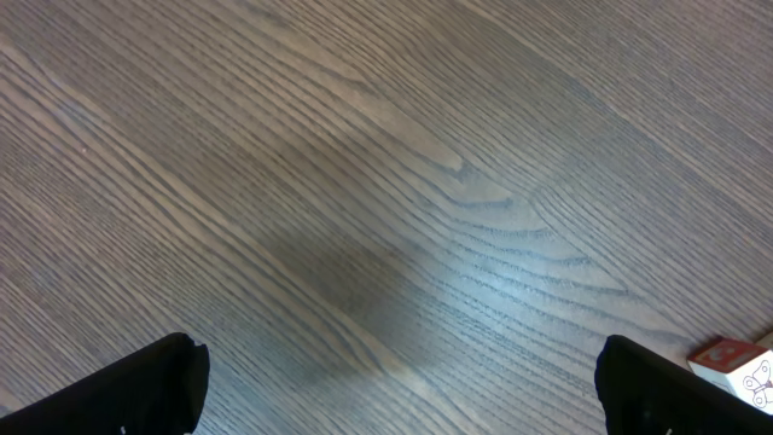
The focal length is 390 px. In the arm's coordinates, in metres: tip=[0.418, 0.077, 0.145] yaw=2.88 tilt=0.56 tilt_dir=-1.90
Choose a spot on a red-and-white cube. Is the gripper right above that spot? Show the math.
Red-and-white cube: pixel (731, 363)
Spot straight below the gripper: (374, 296)
Offset right in the picture ≈ 0.206 m
Offset up in the picture ≈ -0.034 m
Picture right, in the arm's axes = (cos(yaw), sin(yaw)) = (cos(2.88), sin(2.88)) = (-0.966, 0.259)
Picture up, in the arm's axes = (-sin(yaw), cos(yaw)) = (-0.259, -0.966)
Move = offset right × picture right + offset up × picture up = 0.206 × (-0.966, 0.259) + (-0.034) × (-0.259, -0.966) = (-0.190, 0.086) m
New position = tip + move = (0.418, 0.077) + (-0.190, 0.086) = (0.228, 0.163) m
Length of the move = √((-0.190)² + 0.086²) = 0.209 m
Lined up (within 0.02 m)? 0.209 ≥ 0.02, so no
